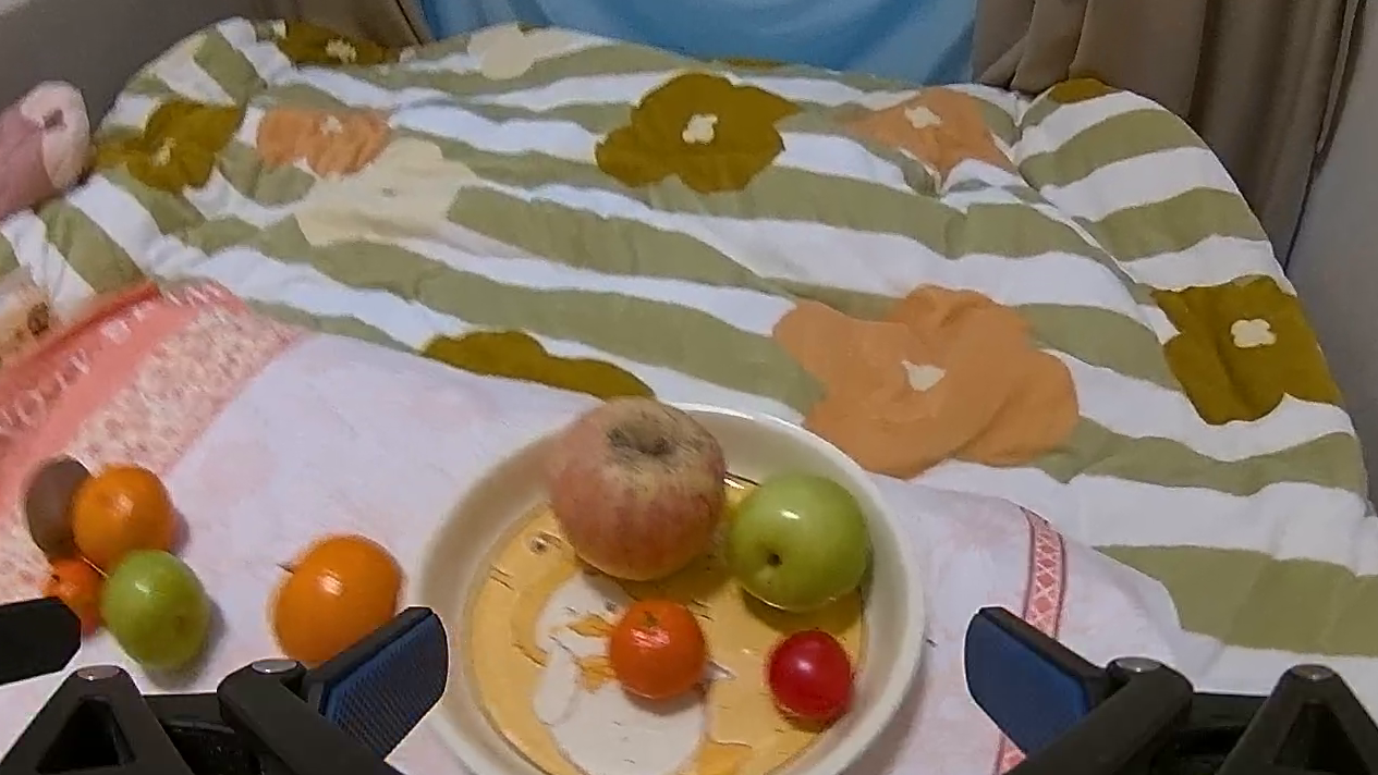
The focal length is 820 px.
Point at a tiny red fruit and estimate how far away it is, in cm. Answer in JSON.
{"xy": [811, 665], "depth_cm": 27.8}
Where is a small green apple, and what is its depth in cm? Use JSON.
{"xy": [799, 532], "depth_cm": 29.6}
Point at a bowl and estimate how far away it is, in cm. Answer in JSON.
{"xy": [763, 448], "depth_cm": 36.5}
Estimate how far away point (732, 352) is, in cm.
71.9
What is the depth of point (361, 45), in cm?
145.5
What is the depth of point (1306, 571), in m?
0.47
